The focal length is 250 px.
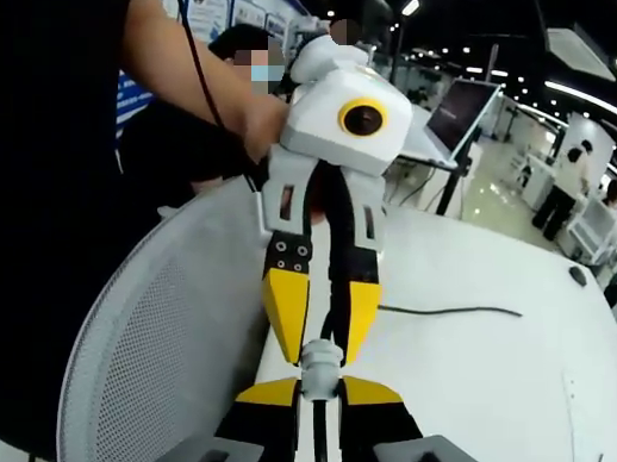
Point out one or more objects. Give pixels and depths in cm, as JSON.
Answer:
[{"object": "gland", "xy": [321, 370], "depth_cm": 10.1}]

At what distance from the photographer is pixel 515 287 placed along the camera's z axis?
0.425m

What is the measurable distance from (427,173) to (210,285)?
1.973 m

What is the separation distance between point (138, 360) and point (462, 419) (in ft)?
1.280

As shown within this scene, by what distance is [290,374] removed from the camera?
0.268 metres

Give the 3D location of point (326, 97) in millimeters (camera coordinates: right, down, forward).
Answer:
(10, -74, 124)

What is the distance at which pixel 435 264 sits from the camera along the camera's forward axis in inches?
17.95

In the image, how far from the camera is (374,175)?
6.90 inches

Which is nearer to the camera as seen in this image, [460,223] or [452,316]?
[452,316]

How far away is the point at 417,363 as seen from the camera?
289mm

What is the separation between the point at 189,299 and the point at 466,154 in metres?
0.749

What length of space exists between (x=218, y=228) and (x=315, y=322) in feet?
0.599

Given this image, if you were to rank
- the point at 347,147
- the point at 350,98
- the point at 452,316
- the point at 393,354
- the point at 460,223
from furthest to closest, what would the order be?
1. the point at 460,223
2. the point at 452,316
3. the point at 393,354
4. the point at 347,147
5. the point at 350,98

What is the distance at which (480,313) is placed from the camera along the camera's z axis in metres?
0.363

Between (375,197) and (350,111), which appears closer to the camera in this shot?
(350,111)

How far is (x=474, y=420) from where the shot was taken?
210 millimetres

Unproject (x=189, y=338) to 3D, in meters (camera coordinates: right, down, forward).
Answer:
(-0.132, 0.116, 0.237)

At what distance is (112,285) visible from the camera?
0.564 ft
